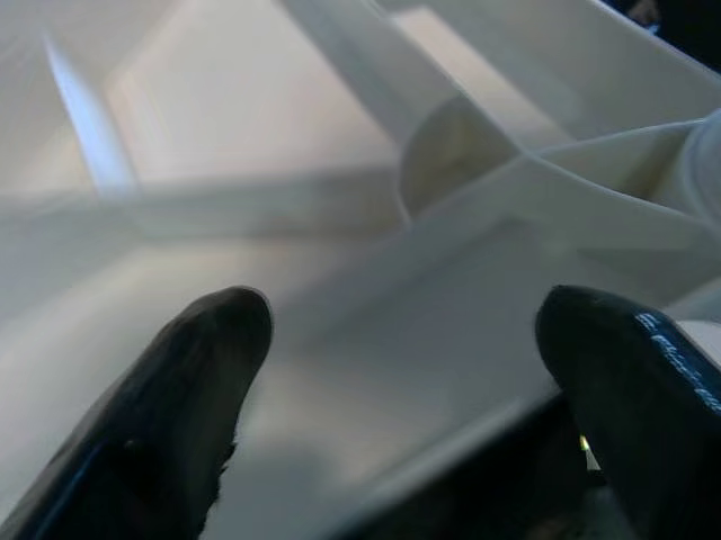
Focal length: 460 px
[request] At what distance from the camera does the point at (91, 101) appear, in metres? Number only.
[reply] 0.200
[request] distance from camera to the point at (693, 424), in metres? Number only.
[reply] 0.059
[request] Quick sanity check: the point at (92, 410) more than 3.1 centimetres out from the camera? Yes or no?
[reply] yes
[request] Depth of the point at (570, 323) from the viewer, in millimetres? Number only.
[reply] 88
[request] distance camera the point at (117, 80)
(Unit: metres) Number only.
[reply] 0.205
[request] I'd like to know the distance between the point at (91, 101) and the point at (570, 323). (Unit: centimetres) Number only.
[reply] 21.2
